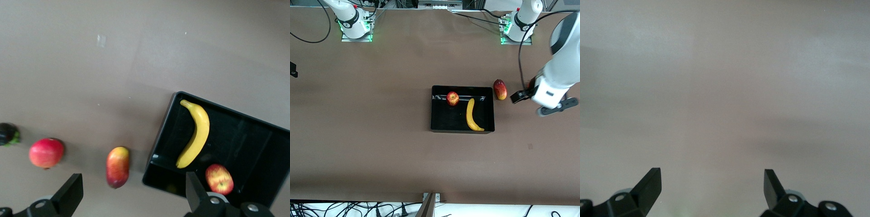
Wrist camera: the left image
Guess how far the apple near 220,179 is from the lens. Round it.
45cm

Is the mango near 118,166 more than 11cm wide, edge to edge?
nope

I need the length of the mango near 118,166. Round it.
11cm

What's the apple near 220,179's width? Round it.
6cm

